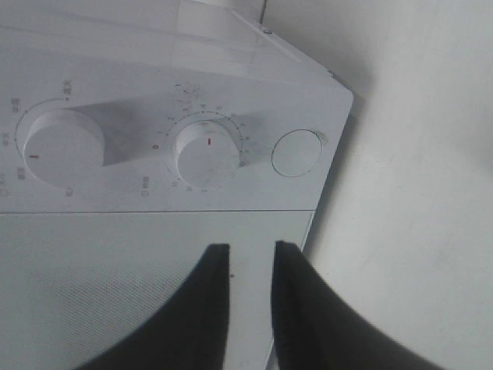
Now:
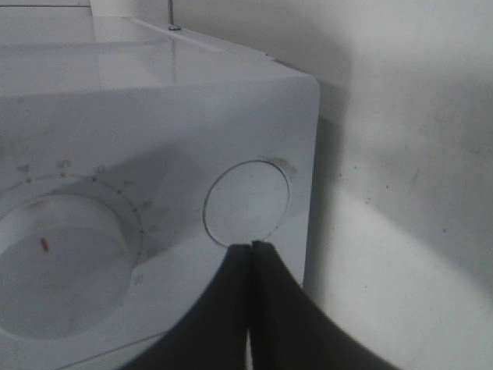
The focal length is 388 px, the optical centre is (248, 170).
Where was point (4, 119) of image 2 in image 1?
[203, 81]
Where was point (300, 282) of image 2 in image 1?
[315, 208]
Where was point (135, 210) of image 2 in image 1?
[242, 139]
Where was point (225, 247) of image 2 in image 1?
[279, 173]
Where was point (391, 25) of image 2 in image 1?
[399, 74]
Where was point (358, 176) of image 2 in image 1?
[363, 153]
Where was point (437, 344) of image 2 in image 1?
[379, 247]
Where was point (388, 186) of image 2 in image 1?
[376, 161]
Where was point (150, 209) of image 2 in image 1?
[249, 141]
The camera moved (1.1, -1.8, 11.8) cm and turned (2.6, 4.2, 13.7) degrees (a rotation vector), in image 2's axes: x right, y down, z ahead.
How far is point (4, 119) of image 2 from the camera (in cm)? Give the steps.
In image 1: (203, 81)
Lens distortion: small
With the camera's turn undone = (203, 81) rotated by (-2.6, -4.2, -13.7) degrees = (157, 115)
Parallax in x = 157 − 4 = 153 px
Pixels from centre = 157 − 248 = -91 px
Depth = (focal length × move right − pixels from centre × move ahead) ÷ parallax = (388 × 1.1 − (-91) × 11.8) ÷ 153 = (426.8 − (-1073.8)) ÷ 153 = 1500.6 ÷ 153 = 9.8 cm
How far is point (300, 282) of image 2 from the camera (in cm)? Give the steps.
In image 1: (315, 208)
Lens distortion: small
With the camera's turn undone = (315, 208) rotated by (-2.6, -4.2, -13.7) degrees = (296, 212)
Parallax in y = 212 − 282 = -70 px
Pixels from centre = 212 − 170 = 42 px
Depth = (focal length × move down − pixels from centre × move ahead) ÷ parallax = (388 × (-1.8) − 42 × 11.8) ÷ (-70) = (-698.4 − 495.6) ÷ (-70) = -1194 ÷ (-70) = 17.1 cm
